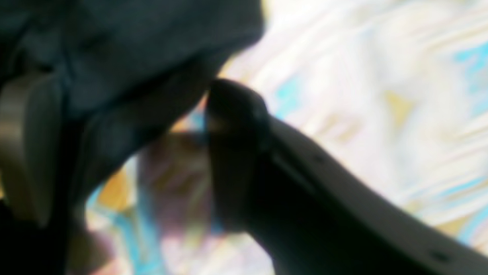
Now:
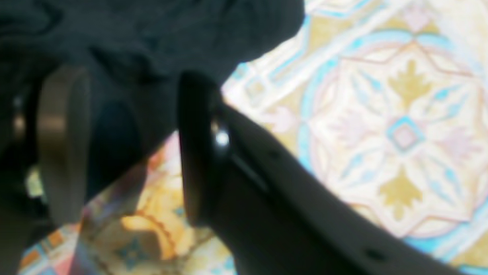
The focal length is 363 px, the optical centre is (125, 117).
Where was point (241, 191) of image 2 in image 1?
on the gripper
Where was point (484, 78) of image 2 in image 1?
out of view
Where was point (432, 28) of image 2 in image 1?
out of view
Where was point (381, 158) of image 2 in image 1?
out of view
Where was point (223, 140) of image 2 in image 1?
on the gripper
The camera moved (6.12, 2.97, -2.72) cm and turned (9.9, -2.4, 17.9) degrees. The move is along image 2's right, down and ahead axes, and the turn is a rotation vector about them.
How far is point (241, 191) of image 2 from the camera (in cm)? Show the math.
Same point in image 1: it moves with the camera, so can't triangulate
Estimated depth: about 7.9 cm
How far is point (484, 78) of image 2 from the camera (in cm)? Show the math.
Same point in image 1: out of view, so can't triangulate
Estimated depth: about 14.8 cm
